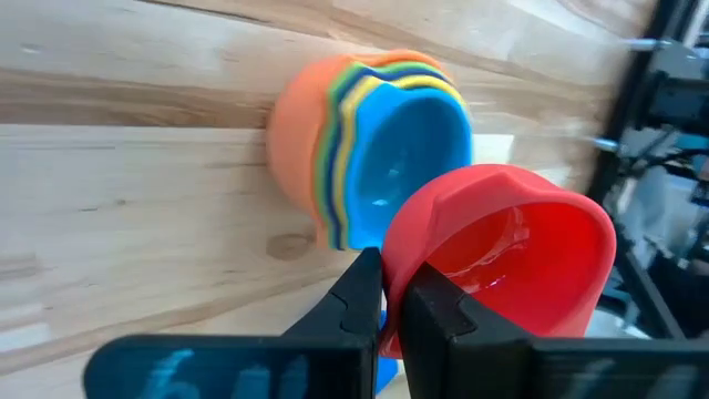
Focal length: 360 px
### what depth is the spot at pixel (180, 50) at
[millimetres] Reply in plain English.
From where the picture was taken, the spot at pixel (180, 50) is about 137mm away.

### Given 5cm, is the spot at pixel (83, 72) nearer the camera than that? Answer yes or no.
No

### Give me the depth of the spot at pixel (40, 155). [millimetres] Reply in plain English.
The estimated depth of the spot at pixel (40, 155) from the camera is 124mm.

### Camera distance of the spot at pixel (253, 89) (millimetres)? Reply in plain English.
In camera coordinates, the spot at pixel (253, 89) has a depth of 159mm.

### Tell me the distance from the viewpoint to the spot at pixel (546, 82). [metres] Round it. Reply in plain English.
In this image, the depth of the spot at pixel (546, 82) is roughly 0.30m.

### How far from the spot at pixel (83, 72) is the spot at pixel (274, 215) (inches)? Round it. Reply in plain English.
The straight-line distance between the spot at pixel (274, 215) and the spot at pixel (83, 72) is 4in.

